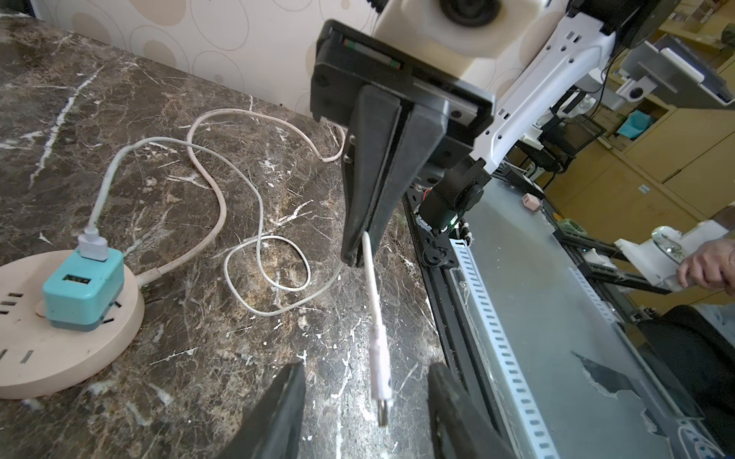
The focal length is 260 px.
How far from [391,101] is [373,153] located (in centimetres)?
2.6

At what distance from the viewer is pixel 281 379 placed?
8.3 centimetres

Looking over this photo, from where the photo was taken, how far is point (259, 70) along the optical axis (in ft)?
1.909

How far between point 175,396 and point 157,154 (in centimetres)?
29.8

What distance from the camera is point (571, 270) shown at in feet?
2.116

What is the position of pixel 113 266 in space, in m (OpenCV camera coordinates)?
(-0.180, 0.026, 0.184)

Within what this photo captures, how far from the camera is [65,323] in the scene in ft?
0.580

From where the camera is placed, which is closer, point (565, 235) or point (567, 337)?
point (567, 337)

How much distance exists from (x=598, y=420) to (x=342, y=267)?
0.427 m

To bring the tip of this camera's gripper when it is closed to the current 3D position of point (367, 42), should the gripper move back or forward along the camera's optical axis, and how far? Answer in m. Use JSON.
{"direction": "forward", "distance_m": 0.037}

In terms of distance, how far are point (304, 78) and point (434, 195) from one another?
1.340ft

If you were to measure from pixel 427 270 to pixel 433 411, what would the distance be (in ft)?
1.168

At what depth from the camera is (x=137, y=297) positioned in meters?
0.221

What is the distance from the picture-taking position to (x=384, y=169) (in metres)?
0.130

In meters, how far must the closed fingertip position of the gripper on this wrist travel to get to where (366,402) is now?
0.210

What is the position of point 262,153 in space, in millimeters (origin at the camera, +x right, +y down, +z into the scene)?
(-178, -123, 451)

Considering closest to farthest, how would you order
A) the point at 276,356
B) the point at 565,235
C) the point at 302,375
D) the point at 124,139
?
the point at 302,375, the point at 276,356, the point at 124,139, the point at 565,235

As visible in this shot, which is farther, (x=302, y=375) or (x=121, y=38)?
(x=121, y=38)

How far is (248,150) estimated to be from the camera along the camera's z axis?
0.439m

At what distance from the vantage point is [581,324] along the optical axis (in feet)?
1.683

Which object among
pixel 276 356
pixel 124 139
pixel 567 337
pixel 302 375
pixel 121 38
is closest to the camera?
pixel 302 375

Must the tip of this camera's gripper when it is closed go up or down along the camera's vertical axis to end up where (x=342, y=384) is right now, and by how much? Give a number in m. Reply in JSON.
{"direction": "down", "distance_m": 0.102}

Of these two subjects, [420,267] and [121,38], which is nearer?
[420,267]

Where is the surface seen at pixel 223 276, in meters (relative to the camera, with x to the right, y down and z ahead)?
(-0.159, 0.051, 0.289)

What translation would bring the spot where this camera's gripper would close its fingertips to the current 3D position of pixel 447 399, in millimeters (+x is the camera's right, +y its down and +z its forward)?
(24, -3, -19)

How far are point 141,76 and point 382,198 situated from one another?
0.560 metres

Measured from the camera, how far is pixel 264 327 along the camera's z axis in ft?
0.896
